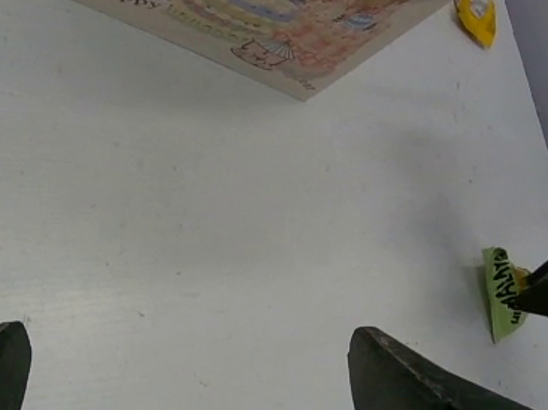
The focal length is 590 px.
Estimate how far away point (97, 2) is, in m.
0.355
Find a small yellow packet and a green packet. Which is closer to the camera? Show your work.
Small yellow packet: at (475, 5), depth ≈ 62.6 cm
Green packet: at (505, 278), depth ≈ 52.4 cm
Depths: 52.4 < 62.6
Closer: green packet
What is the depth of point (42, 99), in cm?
33.3
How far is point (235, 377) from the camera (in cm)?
36.4
